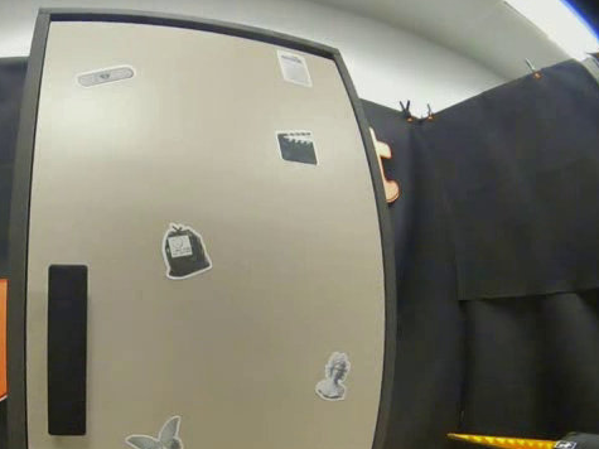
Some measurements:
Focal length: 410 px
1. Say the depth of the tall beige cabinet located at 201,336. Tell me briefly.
0.300 meters or so.
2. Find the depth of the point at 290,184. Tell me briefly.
I'd say 0.387 meters.
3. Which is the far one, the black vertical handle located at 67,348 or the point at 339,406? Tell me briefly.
It would be the point at 339,406.
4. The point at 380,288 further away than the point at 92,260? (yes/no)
Yes.
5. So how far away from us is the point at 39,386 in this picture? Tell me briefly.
Estimated at 0.219 meters.
